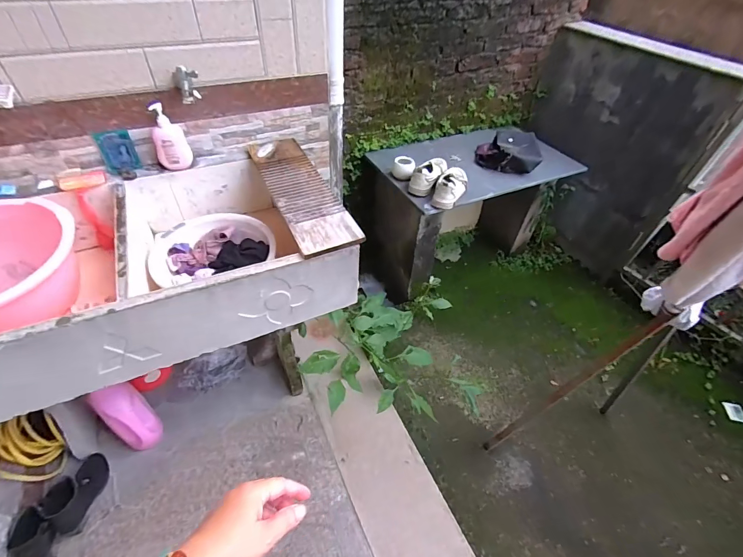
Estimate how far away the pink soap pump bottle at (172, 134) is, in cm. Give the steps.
Opposite edges: (154, 102), (181, 170)
Actual span parallel to the image plane ~ 21.8 cm
Span in pixels = sqrt((181 - 154)**2 + (170 - 102)**2) = 73 px
Focal length ~ 370 px
Depth = focal length * actual span / span in pixels = 370 * 21.8 / 73 = 110.5 cm
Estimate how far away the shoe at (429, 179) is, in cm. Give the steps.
Opposite edges: (439, 157), (412, 195)
Actual span parallel to the image plane ~ 19.6 cm
Span in pixels = sqrt((439 - 412)**2 + (195 - 157)**2) = 47 px
Depth = focal length * actual span / span in pixels = 370 * 19.6 / 47 = 154.3 cm
